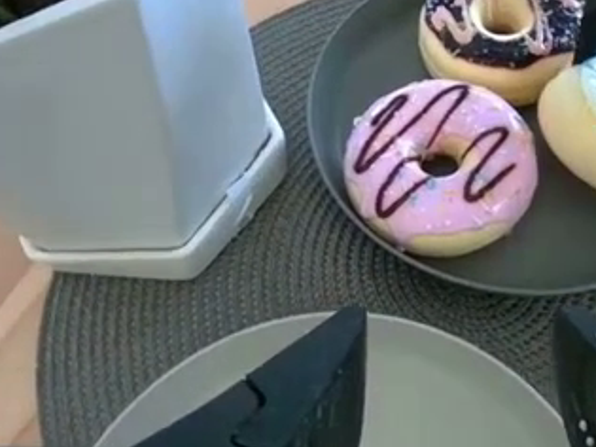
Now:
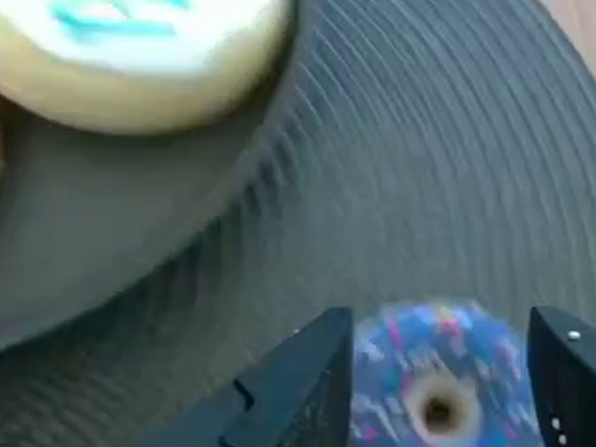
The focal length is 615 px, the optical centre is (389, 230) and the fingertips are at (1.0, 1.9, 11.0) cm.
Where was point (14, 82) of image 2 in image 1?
[572, 152]
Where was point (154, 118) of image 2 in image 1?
out of view
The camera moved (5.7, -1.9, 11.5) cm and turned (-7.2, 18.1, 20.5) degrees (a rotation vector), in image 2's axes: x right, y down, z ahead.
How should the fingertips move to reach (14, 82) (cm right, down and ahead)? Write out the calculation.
Match in image 1: (572, 152)
Lens distortion: small
Corrected for the turn = (572, 152) rotated by (7.2, -18.1, -20.5) degrees = (327, 52)
Shift in x = 327 − 14 = 313 px
Pixels from centre = 327 − 389 = -62 px
Depth = (focal length × move right − pixels from centre × move ahead) / shift = (615 × 5.7 − (-62) × 11.5) / 313 = (3505.5 − (-713)) / 313 = 4218.5 / 313 = 13.5 cm
Right of the camera = (x − centre x) × depth / focal length = (14 − 389) × 13.5 / 615 = -8.2 cm
Down from the camera = (y − centre y) × depth / focal length = (82 − 230) × 13.5 / 615 = -3.2 cm
Offset = (right, down, depth) − fingertips = (-8.2, -3.2, 13.5) − (1.0, 1.9, 11.0) = (-9.2, -5.1, 2.5) cm
Between the fingers? no
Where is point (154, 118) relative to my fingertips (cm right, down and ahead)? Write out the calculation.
Match in image 1: out of view, so can't triangulate
Depth by eye ≈ 14.2 cm
Right of the camera = (x − centre x) × depth / focal length = (154 − 389) × 14.2 / 615 = -5.4 cm
Down from the camera = (y − centre y) × depth / focal length = (118 − 230) × 14.2 / 615 = -2.6 cm
Offset = (right, down, depth) − fingertips = (-5.4, -2.6, 14.2) − (1.0, 1.9, 11.0) = (-6.4, -4.5, 3.2) cm
Between the fingers? no
